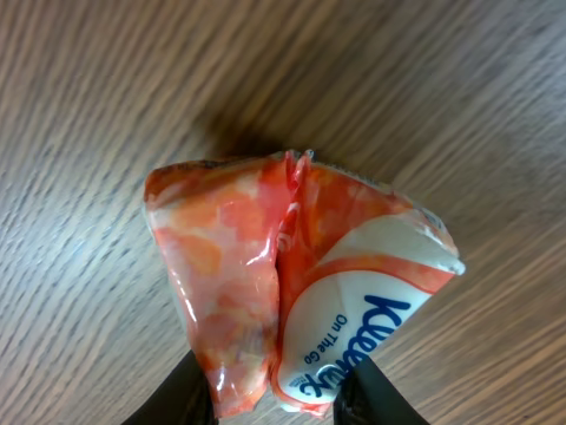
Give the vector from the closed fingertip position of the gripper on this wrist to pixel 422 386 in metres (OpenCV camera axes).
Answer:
(0.052, 0.028, 0.044)

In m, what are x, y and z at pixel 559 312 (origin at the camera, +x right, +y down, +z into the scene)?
(0.088, 0.032, 0.122)

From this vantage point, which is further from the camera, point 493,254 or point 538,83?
point 493,254

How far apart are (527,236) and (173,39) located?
0.353ft

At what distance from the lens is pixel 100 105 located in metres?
0.092

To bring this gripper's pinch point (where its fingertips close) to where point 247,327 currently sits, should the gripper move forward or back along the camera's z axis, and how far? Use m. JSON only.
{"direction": "back", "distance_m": 0.019}

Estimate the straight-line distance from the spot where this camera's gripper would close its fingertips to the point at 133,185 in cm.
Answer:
5.7

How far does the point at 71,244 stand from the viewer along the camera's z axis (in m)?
0.111

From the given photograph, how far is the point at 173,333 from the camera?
0.127 meters

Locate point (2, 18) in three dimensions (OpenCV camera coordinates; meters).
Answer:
(-0.062, -0.043, 0.083)

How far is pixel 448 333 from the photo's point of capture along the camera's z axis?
0.127 m

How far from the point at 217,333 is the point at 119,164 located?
2.07 inches

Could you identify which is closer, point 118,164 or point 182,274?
point 182,274

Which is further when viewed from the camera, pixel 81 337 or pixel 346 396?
pixel 81 337

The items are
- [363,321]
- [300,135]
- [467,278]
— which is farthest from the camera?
[467,278]

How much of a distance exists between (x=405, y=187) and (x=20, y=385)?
153mm

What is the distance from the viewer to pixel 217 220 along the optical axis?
7.2cm

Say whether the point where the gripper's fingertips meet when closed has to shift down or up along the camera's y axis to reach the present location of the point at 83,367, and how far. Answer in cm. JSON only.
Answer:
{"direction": "down", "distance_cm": 2.1}

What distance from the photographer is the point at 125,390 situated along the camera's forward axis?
14.0 cm

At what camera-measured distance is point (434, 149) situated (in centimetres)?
9.7

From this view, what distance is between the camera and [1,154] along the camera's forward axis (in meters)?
0.098

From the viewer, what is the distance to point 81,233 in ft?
0.357

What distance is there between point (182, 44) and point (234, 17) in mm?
13

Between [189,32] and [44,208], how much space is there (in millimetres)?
64

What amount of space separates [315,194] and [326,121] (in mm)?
28

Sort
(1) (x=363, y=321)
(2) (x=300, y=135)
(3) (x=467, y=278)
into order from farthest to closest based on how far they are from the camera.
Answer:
(3) (x=467, y=278) > (2) (x=300, y=135) > (1) (x=363, y=321)

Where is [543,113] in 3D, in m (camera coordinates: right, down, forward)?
(0.063, -0.024, 0.093)
